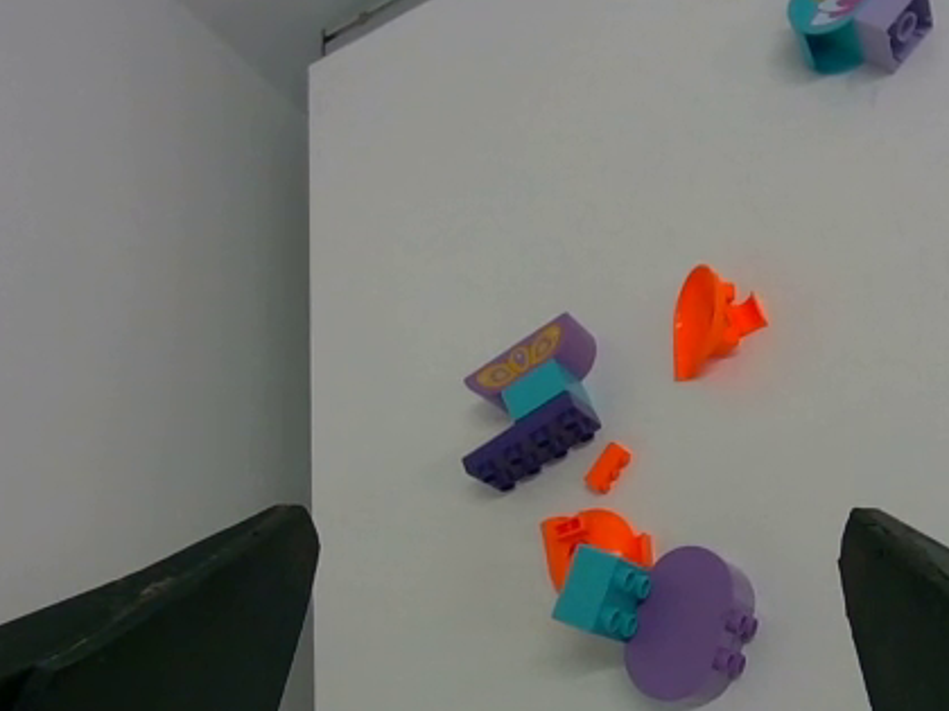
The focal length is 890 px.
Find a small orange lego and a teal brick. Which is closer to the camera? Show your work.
Small orange lego: at (708, 326), depth ~ 41.7 cm
Teal brick: at (604, 592), depth ~ 34.2 cm
Compare the depths: 34.2 < 41.7
Answer: teal brick
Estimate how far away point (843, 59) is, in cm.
44.9
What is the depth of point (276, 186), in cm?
67.5
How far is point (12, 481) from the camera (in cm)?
43.4
